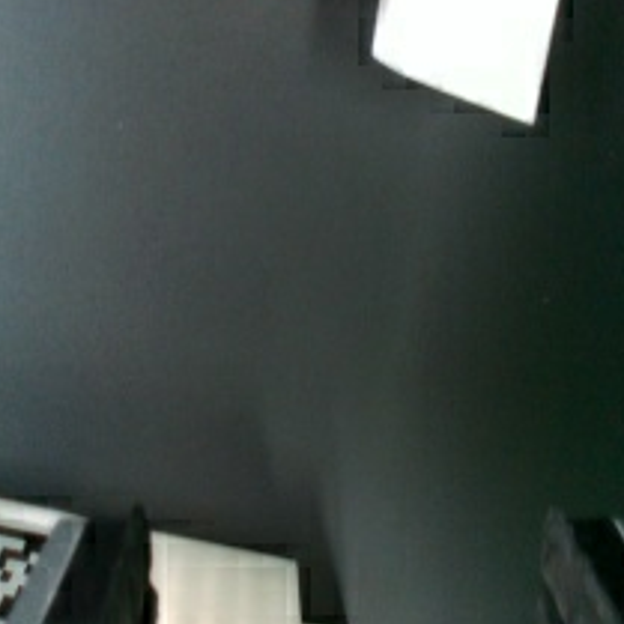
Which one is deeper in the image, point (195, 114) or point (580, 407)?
point (580, 407)
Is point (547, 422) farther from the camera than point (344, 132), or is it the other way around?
point (547, 422)
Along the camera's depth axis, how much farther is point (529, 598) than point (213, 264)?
approx. 1.5 inches
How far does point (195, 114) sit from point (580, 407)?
approx. 5.3 inches
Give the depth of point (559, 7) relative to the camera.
approx. 5.1 inches
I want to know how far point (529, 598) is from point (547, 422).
approx. 1.6 inches
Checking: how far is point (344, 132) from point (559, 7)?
approx. 2.4 inches
